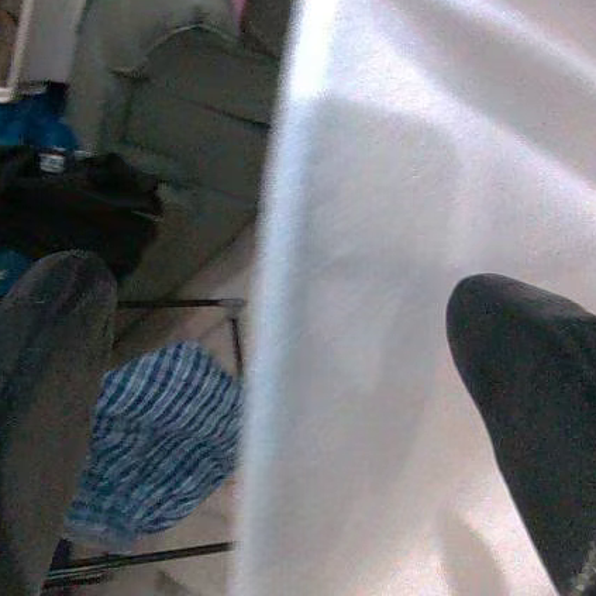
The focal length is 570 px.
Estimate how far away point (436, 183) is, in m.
0.121
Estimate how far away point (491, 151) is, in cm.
12.9
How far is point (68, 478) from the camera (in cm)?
8.1
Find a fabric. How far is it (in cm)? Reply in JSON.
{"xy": [589, 426], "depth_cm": 6.3}
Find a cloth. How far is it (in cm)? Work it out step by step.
Location: (166, 413)
Edges: (139, 534), (188, 342)
Apparent size = sqrt((188 - 139)^2 + (534 - 342)^2) = 198 px
Actual size: about 25.7 cm
Distance from the camera = focal length * actual size / apparent size = 570 * 25.7 / 198 = 74.0 cm
